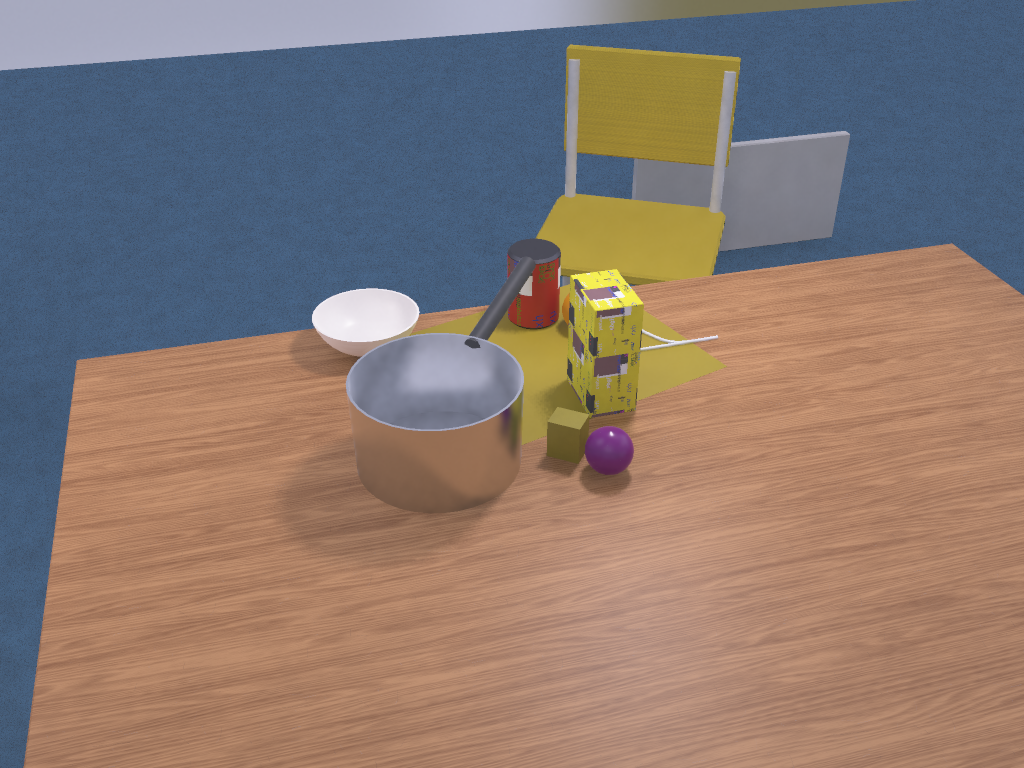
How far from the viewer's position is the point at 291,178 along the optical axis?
4086 mm

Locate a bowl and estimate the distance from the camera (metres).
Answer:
(364, 319), 1.515 metres

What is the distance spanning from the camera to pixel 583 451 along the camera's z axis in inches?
49.84

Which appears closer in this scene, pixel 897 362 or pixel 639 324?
pixel 639 324

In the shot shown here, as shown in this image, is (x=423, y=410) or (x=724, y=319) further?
(x=724, y=319)

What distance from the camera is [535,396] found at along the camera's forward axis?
1.374 metres

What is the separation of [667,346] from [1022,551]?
20.66 inches

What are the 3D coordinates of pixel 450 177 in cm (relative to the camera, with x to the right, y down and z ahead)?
(-23.6, -79.2, 409.2)

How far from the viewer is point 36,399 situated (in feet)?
9.336

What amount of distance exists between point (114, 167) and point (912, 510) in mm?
3733

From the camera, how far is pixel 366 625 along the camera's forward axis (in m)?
1.045

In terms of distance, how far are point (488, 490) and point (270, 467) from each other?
265 mm

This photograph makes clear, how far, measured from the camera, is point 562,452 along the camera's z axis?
1258 millimetres

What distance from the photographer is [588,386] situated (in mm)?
1319

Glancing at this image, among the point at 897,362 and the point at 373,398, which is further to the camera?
the point at 897,362

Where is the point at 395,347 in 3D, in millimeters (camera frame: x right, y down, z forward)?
(-139, -44, 1272)

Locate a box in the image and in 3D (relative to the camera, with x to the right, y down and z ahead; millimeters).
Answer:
(604,342), at (111, -50, 1276)

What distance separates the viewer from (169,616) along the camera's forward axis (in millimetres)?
1055

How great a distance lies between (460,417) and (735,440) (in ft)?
1.109
